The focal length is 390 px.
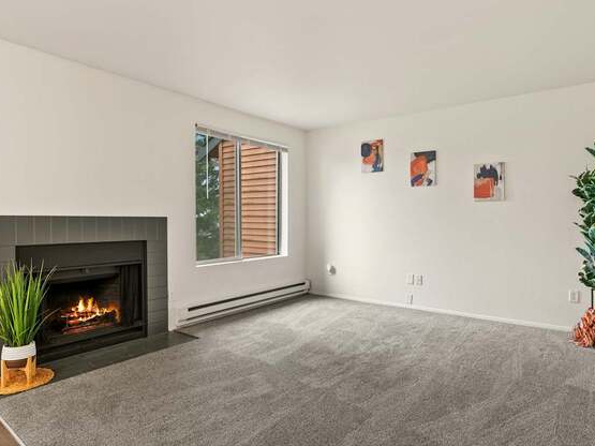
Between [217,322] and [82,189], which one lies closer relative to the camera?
[82,189]

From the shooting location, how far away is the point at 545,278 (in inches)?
160

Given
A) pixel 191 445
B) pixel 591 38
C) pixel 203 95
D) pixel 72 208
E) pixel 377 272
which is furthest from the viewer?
pixel 377 272

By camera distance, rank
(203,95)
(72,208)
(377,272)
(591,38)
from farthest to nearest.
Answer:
(377,272)
(203,95)
(72,208)
(591,38)

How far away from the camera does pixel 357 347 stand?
3.53 m

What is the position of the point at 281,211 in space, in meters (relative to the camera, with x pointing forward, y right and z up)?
(5.71, -0.23, 0.16)

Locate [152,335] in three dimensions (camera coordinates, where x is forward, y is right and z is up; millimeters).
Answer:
(3920, -1419, -1100)

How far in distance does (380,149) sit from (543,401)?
138 inches

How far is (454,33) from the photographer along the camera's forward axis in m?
2.81

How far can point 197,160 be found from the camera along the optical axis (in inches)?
177

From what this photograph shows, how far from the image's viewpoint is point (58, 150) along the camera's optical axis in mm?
3309

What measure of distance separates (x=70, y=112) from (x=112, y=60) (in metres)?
0.56

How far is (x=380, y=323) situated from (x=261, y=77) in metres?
2.84

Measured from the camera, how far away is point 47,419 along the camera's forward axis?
2.32 meters

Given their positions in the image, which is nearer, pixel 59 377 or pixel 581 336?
pixel 59 377

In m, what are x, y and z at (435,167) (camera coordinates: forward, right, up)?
(4.78, 1.69, 0.67)

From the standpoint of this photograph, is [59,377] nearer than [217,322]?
Yes

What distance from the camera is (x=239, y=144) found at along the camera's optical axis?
4993mm

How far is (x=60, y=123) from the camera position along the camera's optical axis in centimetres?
331

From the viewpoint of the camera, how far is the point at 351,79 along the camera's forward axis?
3757 mm

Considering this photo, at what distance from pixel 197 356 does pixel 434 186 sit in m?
3.31

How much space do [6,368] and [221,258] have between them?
7.80 feet

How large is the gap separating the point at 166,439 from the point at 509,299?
12.3ft
